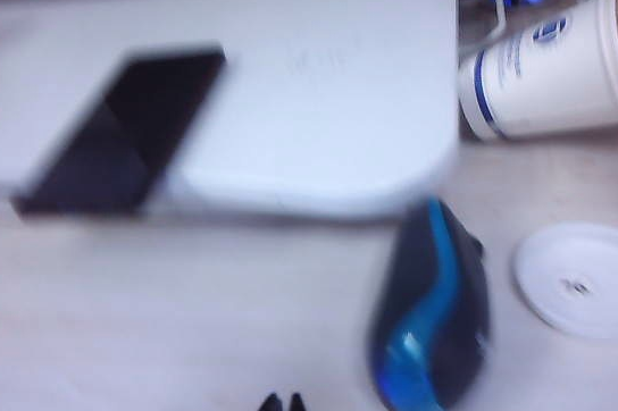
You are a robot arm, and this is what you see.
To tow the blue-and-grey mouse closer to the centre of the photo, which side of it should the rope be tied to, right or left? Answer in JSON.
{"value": "left"}
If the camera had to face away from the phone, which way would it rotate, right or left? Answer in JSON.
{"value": "right"}
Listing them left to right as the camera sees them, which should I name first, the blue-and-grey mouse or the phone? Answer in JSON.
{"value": "the phone"}
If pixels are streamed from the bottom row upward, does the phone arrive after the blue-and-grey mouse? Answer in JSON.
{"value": "yes"}
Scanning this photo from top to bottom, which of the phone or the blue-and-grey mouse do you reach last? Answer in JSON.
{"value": "the blue-and-grey mouse"}
